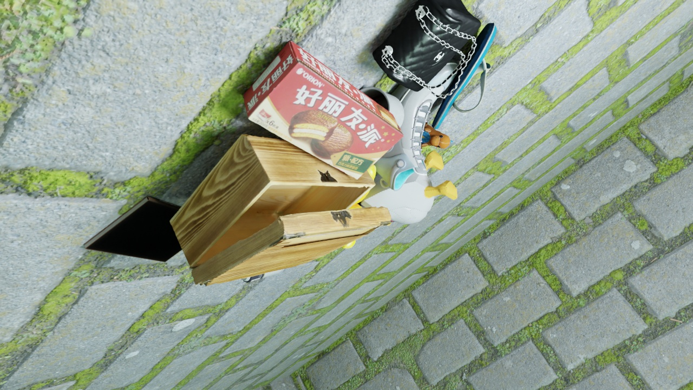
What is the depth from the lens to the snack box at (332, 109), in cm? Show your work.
Edge pixels: (261, 73), (379, 159)
Actual size across the view ≈ 22.3 cm
Size in pixels = √((379 - 261)² + (159 - 73)²) = 146 px
Focal length ≈ 500 px
Depth = focal length · actual size / size in pixels = 500 · 22.3 / 146 = 76.4 cm
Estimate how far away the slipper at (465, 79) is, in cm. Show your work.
Edge pixels: (495, 26), (436, 129)
Actual size across the view ≈ 23.2 cm
Size in pixels = √((495 - 436)² + (129 - 26)²) = 119 px
Depth = focal length · actual size / size in pixels = 500 · 23.2 / 119 = 97.5 cm
